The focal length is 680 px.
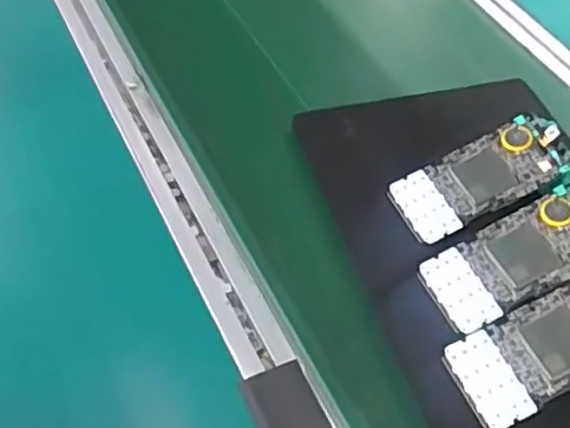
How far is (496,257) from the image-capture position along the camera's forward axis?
51.2cm

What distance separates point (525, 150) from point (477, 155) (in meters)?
0.039

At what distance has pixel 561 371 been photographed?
0.452 m

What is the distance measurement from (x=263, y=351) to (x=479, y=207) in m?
0.210

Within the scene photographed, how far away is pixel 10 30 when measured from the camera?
2.388 feet

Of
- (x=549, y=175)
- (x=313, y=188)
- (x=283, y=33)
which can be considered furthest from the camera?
(x=283, y=33)

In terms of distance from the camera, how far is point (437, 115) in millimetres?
621

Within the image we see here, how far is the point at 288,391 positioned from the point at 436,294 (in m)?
0.135

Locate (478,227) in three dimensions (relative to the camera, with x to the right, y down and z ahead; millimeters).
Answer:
(153, 11, 533)

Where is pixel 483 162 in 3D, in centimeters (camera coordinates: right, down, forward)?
(16.6, -4.3, 56.7)

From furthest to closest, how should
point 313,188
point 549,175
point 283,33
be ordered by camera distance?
point 283,33
point 313,188
point 549,175

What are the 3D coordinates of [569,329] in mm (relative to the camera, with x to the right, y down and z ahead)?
(198, 80, 469)

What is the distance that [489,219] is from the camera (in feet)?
1.758

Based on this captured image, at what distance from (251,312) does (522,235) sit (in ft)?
0.704

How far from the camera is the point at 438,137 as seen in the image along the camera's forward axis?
1.938ft

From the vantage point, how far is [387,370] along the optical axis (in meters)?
0.479

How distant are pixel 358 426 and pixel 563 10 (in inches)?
24.91

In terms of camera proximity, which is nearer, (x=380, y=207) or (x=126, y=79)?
(x=380, y=207)

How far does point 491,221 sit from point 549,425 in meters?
0.159

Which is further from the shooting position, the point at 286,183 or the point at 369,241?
the point at 286,183

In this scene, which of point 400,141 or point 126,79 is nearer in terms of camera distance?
point 400,141

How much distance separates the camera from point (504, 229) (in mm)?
525

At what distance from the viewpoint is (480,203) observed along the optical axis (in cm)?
55.0
